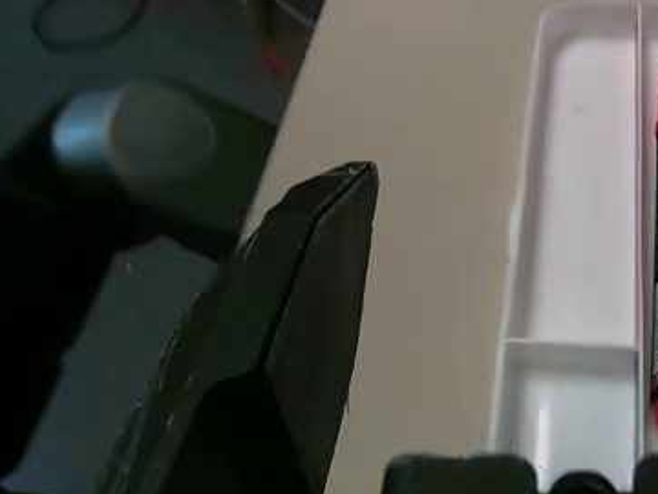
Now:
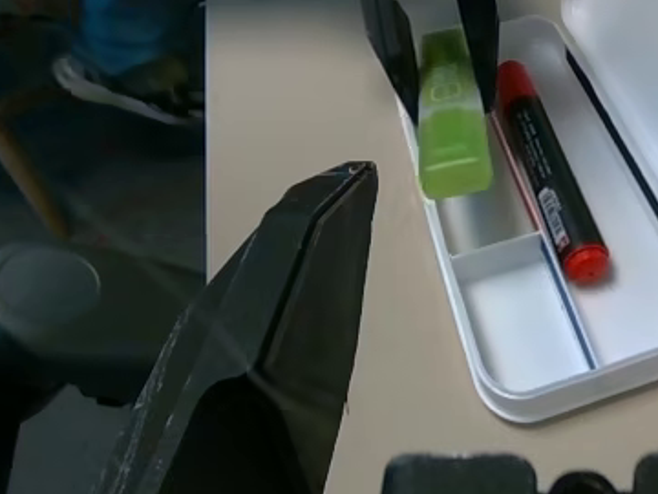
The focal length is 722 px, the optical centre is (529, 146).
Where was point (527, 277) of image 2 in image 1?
[603, 391]
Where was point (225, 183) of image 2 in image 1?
[303, 120]
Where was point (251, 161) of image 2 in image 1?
[340, 100]
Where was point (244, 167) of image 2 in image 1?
[330, 105]
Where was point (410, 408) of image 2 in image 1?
out of view
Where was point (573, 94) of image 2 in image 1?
out of view
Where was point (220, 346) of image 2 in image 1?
on the gripper
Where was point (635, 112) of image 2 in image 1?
out of view
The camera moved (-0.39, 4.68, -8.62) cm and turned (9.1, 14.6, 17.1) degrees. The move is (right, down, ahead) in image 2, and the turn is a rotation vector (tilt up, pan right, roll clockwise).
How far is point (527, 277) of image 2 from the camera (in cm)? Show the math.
Match in image 1: (603, 391)
Lens distortion: small
Corrected for the turn = (603, 391) rotated by (-9.1, -14.6, -17.1) degrees = (511, 516)
Disparity in y = 516 - 277 = 239 px
Pixels from centre = 516 - 146 = 370 px
Depth = (focal length * move down - pixels from centre * move ahead) / disparity = (722 * 4.68 - 370 * (-8.62)) / 239 = (3378.96 - (-3189.4)) / 239 = 6568.36 / 239 = 27.5 cm
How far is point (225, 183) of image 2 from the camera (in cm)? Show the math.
Match in image 1: (303, 120)
Lens distortion: small
Corrected for the turn = (303, 120) rotated by (-9.1, -14.6, -17.1) degrees = (96, 346)
Disparity in y = 346 - 183 = 163 px
Pixels from centre = 346 - 146 = 200 px
Depth = (focal length * move down - pixels from centre * move ahead) / disparity = (722 * 4.68 - 200 * (-8.62)) / 163 = (3378.96 - (-1724)) / 163 = 5102.96 / 163 = 31.3 cm
